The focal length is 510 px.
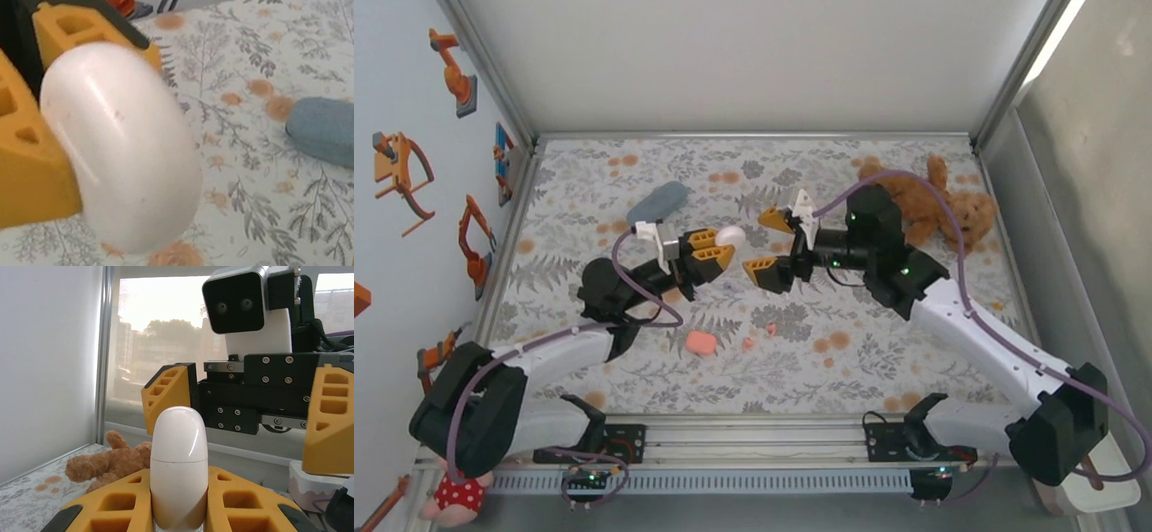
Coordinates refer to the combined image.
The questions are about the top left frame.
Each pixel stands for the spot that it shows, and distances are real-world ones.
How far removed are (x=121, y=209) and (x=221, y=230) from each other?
1.222 ft

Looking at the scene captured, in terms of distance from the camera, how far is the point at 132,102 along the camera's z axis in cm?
10.2

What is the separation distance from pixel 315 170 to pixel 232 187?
0.082 meters

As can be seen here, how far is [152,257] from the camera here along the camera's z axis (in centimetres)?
44.8

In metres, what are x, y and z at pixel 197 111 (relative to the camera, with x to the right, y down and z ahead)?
(0.022, -0.025, 0.577)

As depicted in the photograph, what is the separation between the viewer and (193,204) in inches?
4.29

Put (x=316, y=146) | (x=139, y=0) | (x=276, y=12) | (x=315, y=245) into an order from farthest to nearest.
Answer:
1. (x=139, y=0)
2. (x=276, y=12)
3. (x=316, y=146)
4. (x=315, y=245)

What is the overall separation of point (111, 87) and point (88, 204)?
0.093 ft

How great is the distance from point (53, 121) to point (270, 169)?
0.418 meters

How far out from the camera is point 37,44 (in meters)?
0.162

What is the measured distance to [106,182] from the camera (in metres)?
0.104

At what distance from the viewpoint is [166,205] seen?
0.344ft

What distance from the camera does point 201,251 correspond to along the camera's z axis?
45.3cm

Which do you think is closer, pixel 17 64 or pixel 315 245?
pixel 17 64

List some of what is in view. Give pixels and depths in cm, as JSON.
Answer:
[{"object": "white case", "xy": [118, 148], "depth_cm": 10.0}]

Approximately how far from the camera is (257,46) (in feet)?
2.163

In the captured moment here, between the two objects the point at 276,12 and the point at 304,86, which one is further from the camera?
the point at 276,12

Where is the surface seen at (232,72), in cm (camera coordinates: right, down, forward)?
(6.6, -7.4, 62.4)
